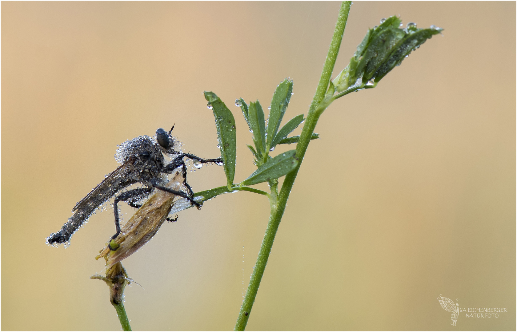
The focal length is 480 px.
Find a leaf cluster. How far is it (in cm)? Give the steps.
Position in the image: (259, 136)
Opposite edges: (253, 183), (278, 84)
Size in pixels = √((278 − 253)² + (183 − 84)²) = 102 px
Physical size ≈ 1.2 cm
Depth = focal length × physical size / size in pixels = 480 × 1.2 / 102 = 5.6 cm
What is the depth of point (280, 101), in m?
0.055
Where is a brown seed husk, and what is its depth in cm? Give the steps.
Position in the image: (143, 222)
Opposite edges: (106, 268), (183, 178)
Size in pixels = √((183 − 106)² + (268 − 178)²) = 118 px
Physical size ≈ 1.4 cm
Depth = focal length × physical size / size in pixels = 480 × 1.4 / 118 = 5.7 cm
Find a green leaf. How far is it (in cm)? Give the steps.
Position in the image: (382, 52)
Opposite edges: (335, 85), (434, 26)
Size in pixels = √((434 − 335)² + (85 − 26)²) = 115 px
Physical size ≈ 1.2 cm
Depth = focal length × physical size / size in pixels = 480 × 1.2 / 115 = 5.0 cm
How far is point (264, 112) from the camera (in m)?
0.055
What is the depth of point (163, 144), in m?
0.081
